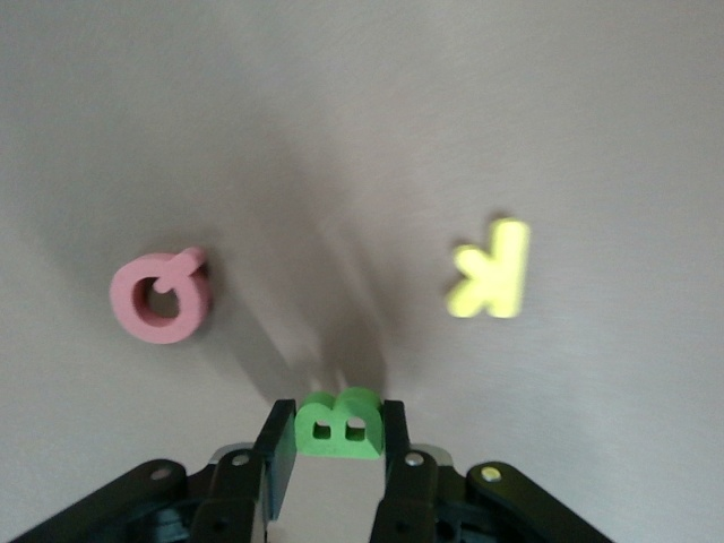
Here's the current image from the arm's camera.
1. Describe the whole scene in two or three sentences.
A black gripper holds a green letter B between its jaws above a plain grey surface. A pink letter Q lies to the left and a yellow letter K lies to the right. Soft shadows stretch across the surface from the gripper area.
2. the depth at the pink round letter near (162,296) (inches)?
approximately 6.3 in
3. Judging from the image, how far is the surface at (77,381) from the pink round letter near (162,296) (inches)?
approximately 2.2 in
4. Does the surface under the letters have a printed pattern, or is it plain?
It is plain grey with no printed pattern, only some soft shadows.
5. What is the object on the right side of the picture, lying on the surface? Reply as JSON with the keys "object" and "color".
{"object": "letter K", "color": "yellow"}
